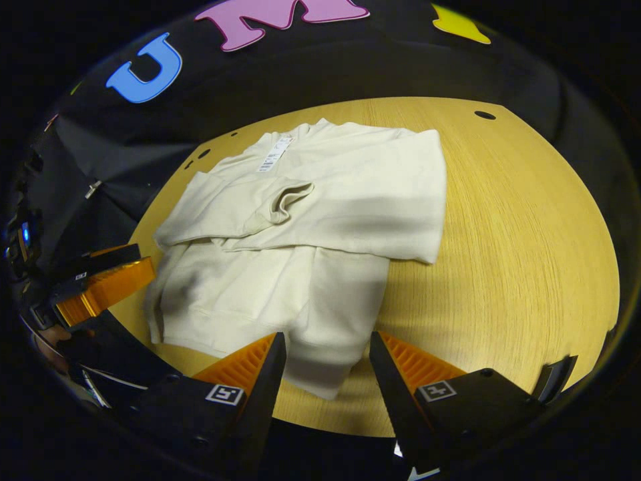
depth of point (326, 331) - 0.164 m
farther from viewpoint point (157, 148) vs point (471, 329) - Point (157, 148)
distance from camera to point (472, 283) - 0.162 m
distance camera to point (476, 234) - 0.186 m
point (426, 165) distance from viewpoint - 0.235 m
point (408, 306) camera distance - 0.173 m
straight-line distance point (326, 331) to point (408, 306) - 0.078 m
